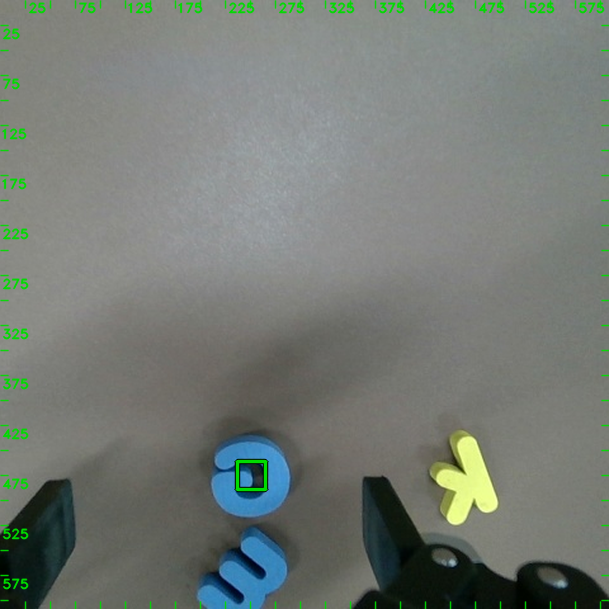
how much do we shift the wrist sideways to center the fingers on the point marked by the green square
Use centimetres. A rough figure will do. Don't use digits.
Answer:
One centimetre right
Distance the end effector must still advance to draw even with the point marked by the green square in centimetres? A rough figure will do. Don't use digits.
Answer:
Three centimetres
